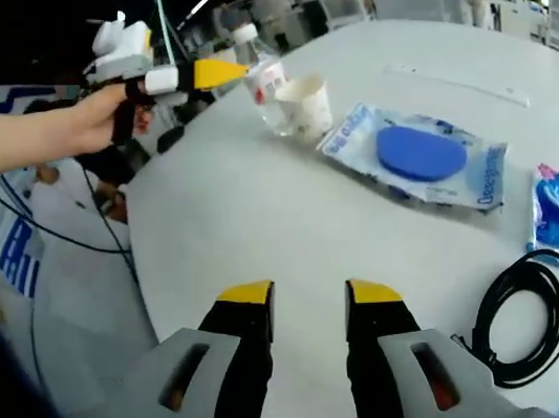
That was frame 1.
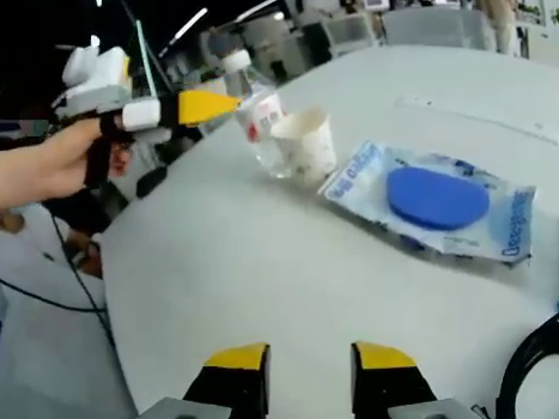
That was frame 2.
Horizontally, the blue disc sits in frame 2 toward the right.
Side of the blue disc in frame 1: right.
